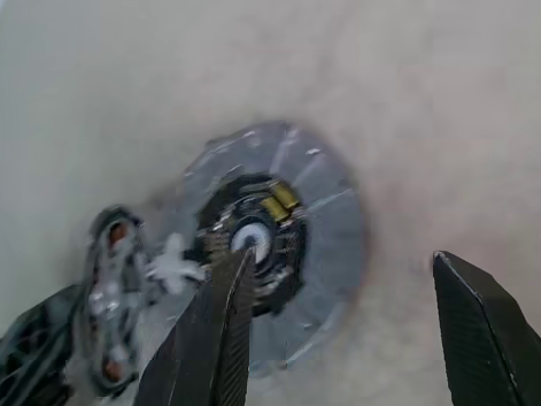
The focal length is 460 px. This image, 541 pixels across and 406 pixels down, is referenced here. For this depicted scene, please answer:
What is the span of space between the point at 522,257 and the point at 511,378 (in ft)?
0.159

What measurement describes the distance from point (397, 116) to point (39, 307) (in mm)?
206

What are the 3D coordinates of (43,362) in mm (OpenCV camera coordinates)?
(-114, 80, 229)

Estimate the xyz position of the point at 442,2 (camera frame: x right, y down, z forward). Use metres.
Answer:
(0.050, -0.058, 0.129)

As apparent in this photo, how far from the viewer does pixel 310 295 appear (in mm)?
147

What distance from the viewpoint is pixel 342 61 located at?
154 millimetres

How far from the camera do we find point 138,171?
0.808 ft

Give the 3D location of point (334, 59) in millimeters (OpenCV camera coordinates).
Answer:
(23, -50, 157)

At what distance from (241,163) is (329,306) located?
65mm

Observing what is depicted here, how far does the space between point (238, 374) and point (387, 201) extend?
2.99 inches

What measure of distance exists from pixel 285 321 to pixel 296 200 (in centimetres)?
4.1

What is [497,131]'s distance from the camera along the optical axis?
4.46 inches

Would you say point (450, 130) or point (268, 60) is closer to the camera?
point (450, 130)

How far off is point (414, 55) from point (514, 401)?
102 mm

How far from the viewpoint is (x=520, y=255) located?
4.14 inches

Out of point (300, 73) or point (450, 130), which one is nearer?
point (450, 130)

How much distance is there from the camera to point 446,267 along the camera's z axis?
0.090 m

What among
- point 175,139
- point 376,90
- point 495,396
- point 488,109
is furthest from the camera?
point 175,139

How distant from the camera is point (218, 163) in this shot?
7.22 inches

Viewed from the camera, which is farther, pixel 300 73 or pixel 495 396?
pixel 300 73

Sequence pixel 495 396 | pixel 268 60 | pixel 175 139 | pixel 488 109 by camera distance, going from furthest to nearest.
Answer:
pixel 175 139
pixel 268 60
pixel 488 109
pixel 495 396

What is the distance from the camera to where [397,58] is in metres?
0.139

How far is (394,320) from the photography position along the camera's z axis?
0.420 feet
